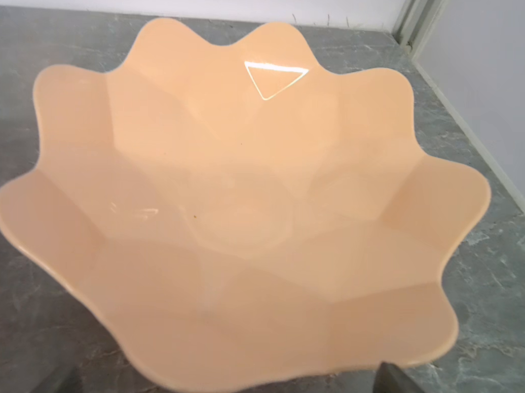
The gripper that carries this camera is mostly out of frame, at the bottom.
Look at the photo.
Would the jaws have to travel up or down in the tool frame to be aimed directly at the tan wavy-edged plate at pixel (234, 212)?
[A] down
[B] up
[A]
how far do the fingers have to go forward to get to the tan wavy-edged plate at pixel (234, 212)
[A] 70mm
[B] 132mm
[B]
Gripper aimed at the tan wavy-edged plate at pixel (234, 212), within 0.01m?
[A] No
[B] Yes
[A]
